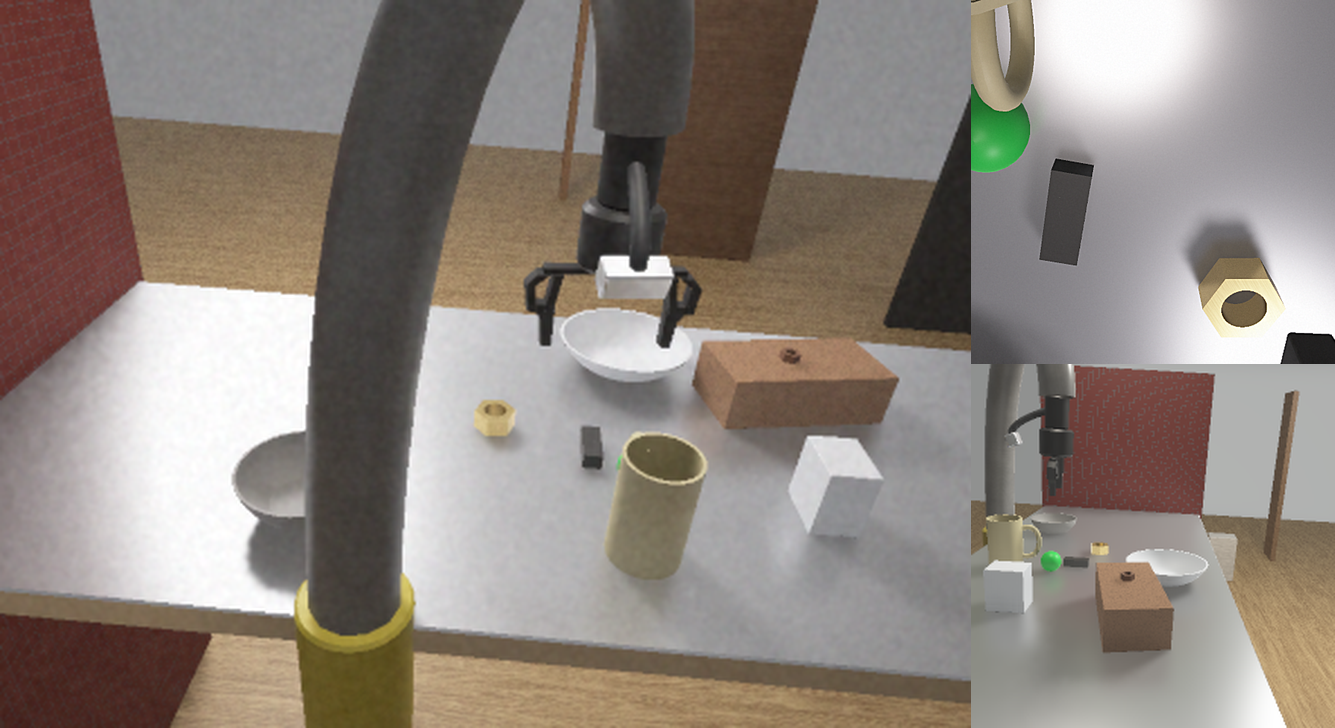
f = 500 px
Operator: depth check: the nut seen at x=1247, y=312 beyond the ball seen at x=982, y=132? (yes/no)
Robot: yes
Operator: i need the depth for the block seen at x=1066, y=212
(Unit: cm) Digits only.
Robot: 24.9
Operator: Camera-to-spot at pixel x=1288, y=275 range (cm)? Digits only.
Robot: 28.7
Operator: Is the camera more than 10 centimeters away from the spot at pixel x=1285, y=183? (yes/no)
Robot: yes
Operator: From this vantage point, how far off is the spot at pixel x=1124, y=268 (cm)? Digits only.
Robot: 28.2
Operator: How far back from the lens is the spot at pixel x=1278, y=172 (cm)? Digits only.
Robot: 26.2
Operator: The spot at pixel x=1278, y=172 is how far from the ball seen at x=982, y=132 (cm)? Digits only.
Robot: 14.8
Operator: Distance of the spot at pixel x=1251, y=202 from the lens (cm)? Digits only.
Robot: 26.8
